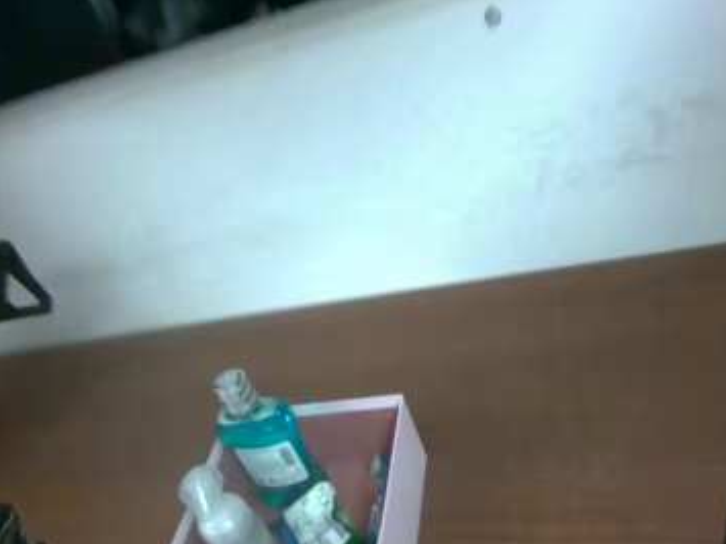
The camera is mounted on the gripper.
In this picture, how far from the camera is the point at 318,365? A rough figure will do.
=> 869 mm.
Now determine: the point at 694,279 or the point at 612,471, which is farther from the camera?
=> The point at 694,279.
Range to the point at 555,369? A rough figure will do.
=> 731 mm.
